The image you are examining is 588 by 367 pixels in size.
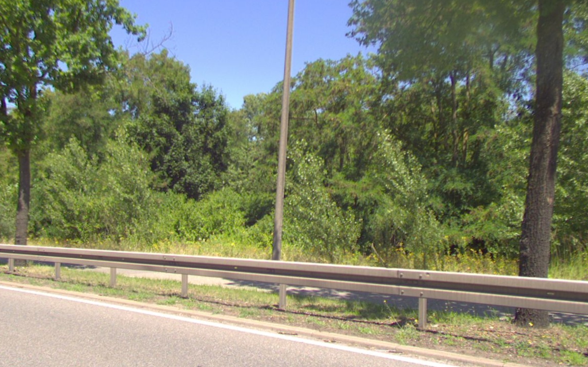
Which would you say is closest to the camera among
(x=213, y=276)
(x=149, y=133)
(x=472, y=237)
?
(x=213, y=276)

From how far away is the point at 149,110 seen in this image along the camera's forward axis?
35074mm

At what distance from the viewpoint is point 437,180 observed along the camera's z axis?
62.6ft

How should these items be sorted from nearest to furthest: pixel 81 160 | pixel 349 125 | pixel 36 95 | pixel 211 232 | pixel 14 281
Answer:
pixel 14 281, pixel 36 95, pixel 349 125, pixel 211 232, pixel 81 160

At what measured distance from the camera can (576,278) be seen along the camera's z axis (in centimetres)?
500

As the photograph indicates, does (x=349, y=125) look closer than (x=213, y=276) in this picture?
No

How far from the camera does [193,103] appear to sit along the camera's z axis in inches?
1253

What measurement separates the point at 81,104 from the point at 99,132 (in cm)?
252

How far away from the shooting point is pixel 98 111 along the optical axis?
95.8 feet

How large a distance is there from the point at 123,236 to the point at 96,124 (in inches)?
498

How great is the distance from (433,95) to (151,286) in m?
13.7

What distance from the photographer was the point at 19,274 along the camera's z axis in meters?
11.2

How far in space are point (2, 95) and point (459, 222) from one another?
14.9m

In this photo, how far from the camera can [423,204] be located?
1359cm

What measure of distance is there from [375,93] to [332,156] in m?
3.36

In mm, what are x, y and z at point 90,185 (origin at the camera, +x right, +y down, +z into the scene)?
(-10201, 55, 24516)

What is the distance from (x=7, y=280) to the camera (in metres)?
10.2

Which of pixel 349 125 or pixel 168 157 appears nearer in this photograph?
pixel 349 125

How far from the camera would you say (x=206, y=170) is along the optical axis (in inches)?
1261

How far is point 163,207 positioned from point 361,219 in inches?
465

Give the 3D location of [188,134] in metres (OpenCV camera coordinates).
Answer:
(-7.20, -3.25, 34.20)

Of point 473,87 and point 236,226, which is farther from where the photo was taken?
point 473,87

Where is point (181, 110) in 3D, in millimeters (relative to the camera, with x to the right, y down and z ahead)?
(-6851, -4315, 30388)
